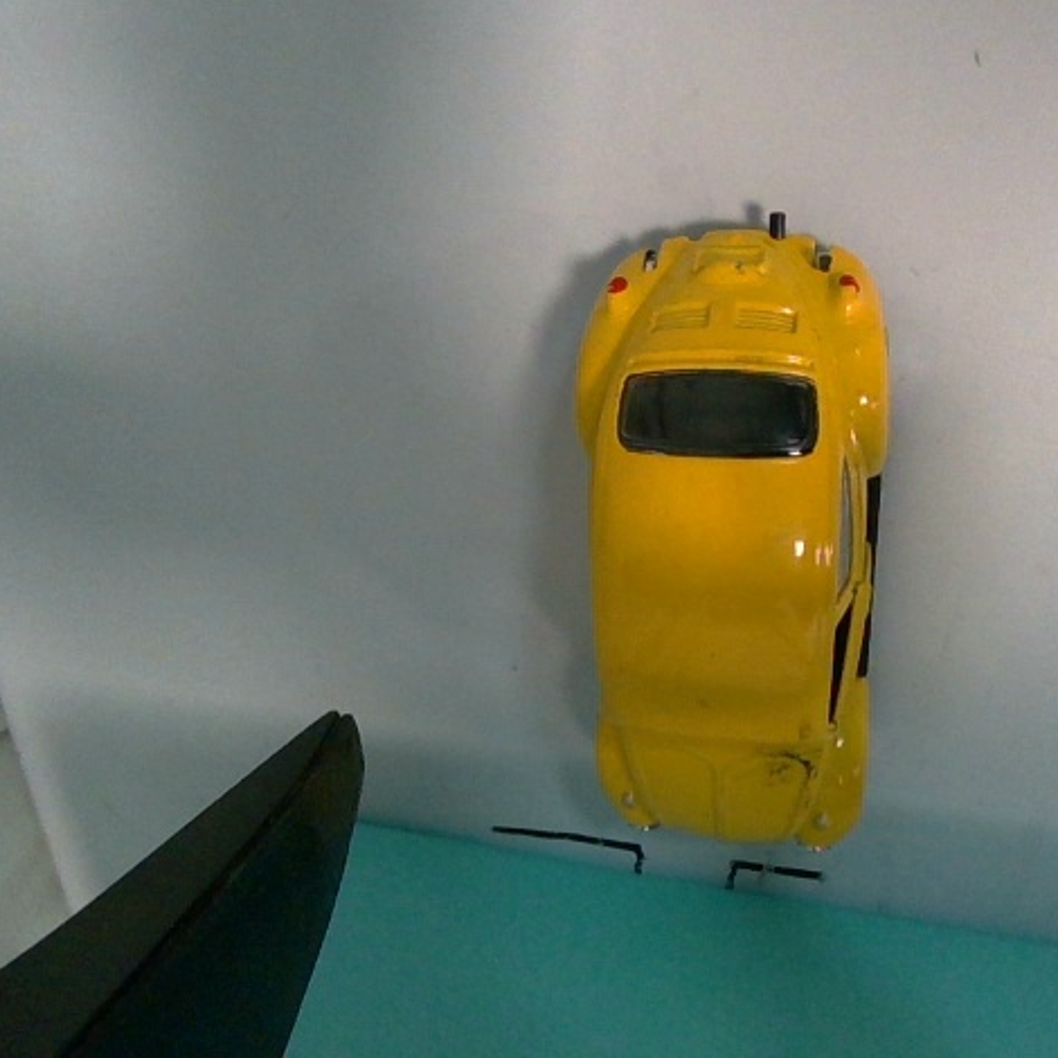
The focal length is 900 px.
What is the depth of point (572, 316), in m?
0.142
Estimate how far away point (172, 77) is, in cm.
14.2
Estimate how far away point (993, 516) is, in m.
0.140
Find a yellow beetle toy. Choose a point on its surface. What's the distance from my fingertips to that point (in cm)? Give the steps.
Where the fingertips would meet: pixel (706, 720), depth: about 10.2 cm
Yellow beetle toy: pixel (739, 543), depth: about 11.1 cm
Forward = object depth - fingertip depth = 11.1 - 10.2 = 0.9 cm
Right of the fingertips: about 0.5 cm
Down from the fingertips: about -2.0 cm
Total distance = sqrt(forward^2 + right^2 + down^2) = sqrt(0.9^2 + 0.5^2 + (-2.0)^2) = 2.2 cm
